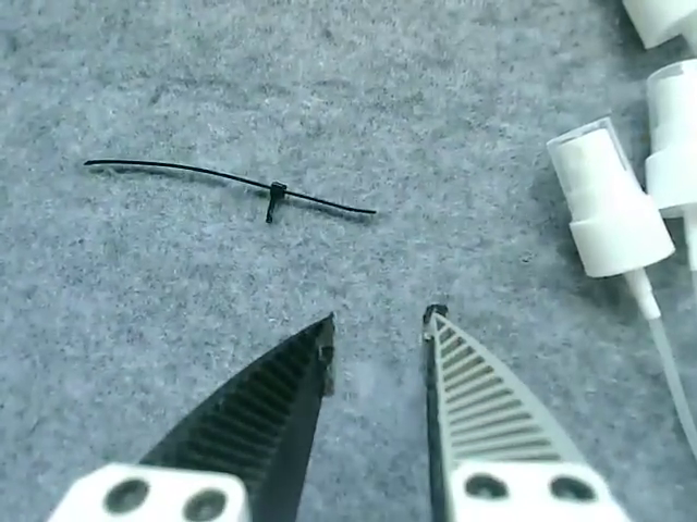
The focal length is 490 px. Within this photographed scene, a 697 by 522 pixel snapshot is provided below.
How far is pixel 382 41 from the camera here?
169 millimetres

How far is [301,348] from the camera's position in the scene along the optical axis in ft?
0.409

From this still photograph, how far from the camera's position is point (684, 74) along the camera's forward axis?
0.137 m

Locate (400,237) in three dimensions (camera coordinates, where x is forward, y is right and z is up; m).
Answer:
(0.162, 0.017, 0.007)

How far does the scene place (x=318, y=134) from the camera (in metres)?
0.170

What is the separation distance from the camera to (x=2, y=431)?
0.595 ft

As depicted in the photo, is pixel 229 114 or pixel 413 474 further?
pixel 229 114

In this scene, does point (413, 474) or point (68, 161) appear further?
point (68, 161)

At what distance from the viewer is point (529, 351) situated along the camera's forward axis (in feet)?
0.497

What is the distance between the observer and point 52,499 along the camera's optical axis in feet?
0.575

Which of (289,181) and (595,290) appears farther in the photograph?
(289,181)

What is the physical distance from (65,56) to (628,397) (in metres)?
0.232

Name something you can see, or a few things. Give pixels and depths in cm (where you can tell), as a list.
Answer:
- black cable tie (278,191)
- tabletop (132,327): 17.6 cm

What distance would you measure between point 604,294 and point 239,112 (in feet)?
0.444

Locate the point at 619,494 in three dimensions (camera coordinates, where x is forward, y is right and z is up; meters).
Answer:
(0.144, 0.079, -0.069)

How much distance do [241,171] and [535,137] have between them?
9.9 centimetres

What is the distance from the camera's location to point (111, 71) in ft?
0.615

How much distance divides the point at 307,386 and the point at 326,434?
0.179 feet
